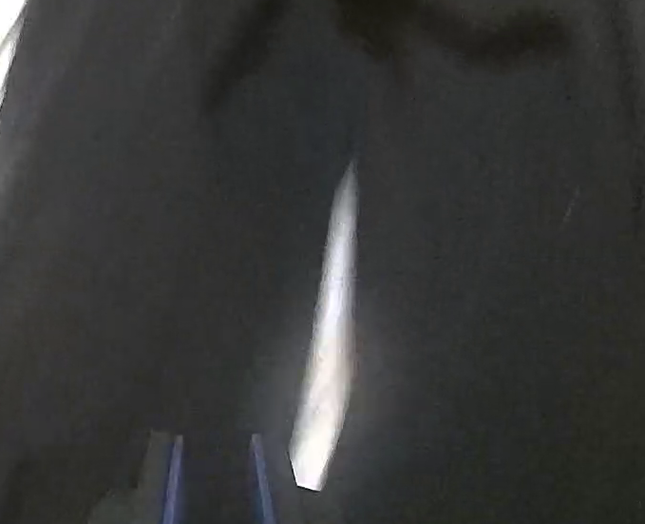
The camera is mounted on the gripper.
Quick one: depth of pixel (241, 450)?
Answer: 20.0 cm
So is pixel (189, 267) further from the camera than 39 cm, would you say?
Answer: No
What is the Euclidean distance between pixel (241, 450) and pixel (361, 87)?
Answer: 15.6 cm
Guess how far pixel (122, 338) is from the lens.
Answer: 22.7 cm
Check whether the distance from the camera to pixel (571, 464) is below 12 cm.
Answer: No
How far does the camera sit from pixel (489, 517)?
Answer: 16.9 cm
